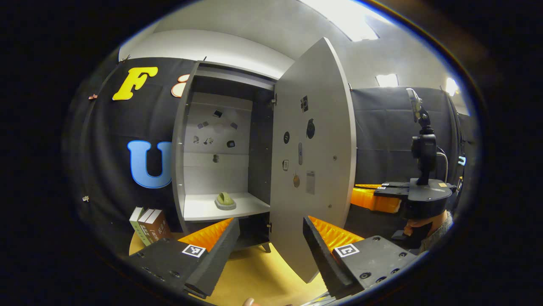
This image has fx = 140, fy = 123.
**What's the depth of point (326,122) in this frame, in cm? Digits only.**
28.9

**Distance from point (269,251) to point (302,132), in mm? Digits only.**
673

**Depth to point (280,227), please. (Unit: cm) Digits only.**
44.7

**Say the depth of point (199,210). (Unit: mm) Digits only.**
421

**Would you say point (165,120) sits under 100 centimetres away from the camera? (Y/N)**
Y.

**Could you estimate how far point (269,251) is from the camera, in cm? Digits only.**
53.8

